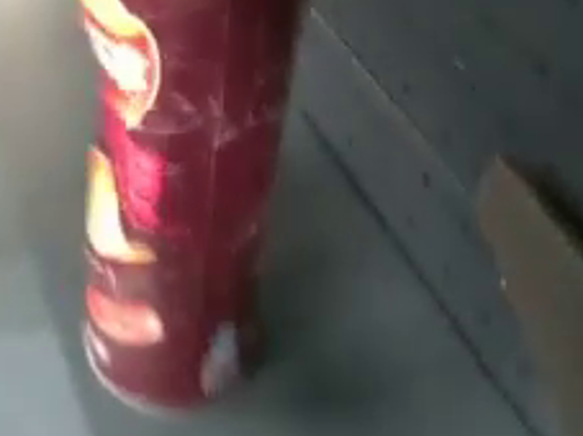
The estimated distance from the surface at x=44, y=421 to the surface at x=455, y=103 is 20cm.
Comparing the surface at x=455, y=103 and the surface at x=16, y=62, the smaller distance from the camera belongs to the surface at x=455, y=103.
Seen from the camera, the surface at x=6, y=383 lies at a depth of 31cm.
The estimated depth of the surface at x=44, y=421 from the camera is 31cm.
